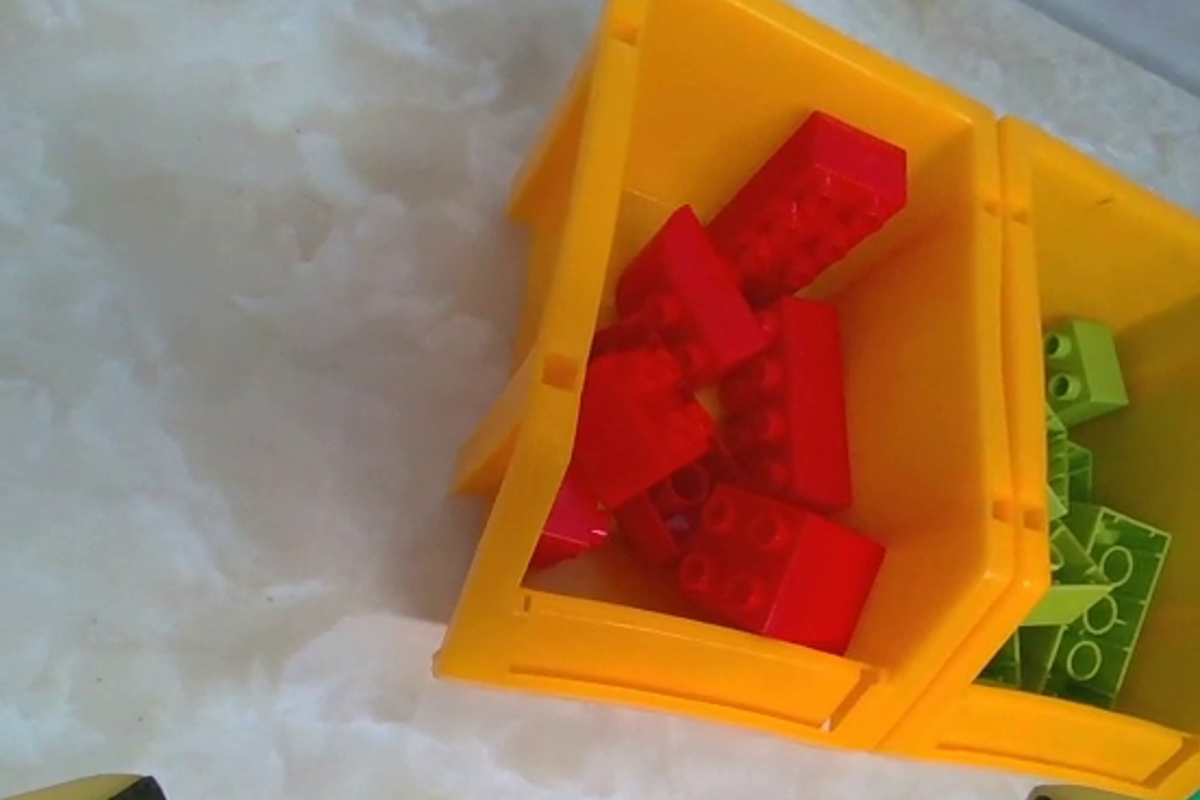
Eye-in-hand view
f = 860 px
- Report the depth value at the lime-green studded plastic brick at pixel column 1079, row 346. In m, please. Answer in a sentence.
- The camera is separated from the lime-green studded plastic brick at pixel column 1079, row 346 by 0.302 meters.
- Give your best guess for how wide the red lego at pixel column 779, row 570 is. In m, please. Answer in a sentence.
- The width of the red lego at pixel column 779, row 570 is 0.032 meters.
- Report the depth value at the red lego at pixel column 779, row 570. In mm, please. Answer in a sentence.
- The red lego at pixel column 779, row 570 appears at a camera distance of 206 millimeters.
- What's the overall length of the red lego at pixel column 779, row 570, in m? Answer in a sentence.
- The span of the red lego at pixel column 779, row 570 along its longest direction is 0.047 meters.
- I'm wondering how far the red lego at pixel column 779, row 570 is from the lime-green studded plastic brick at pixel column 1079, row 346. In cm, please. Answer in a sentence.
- Measured point to point, the lime-green studded plastic brick at pixel column 1079, row 346 and the red lego at pixel column 779, row 570 are 17.7 centimeters apart.
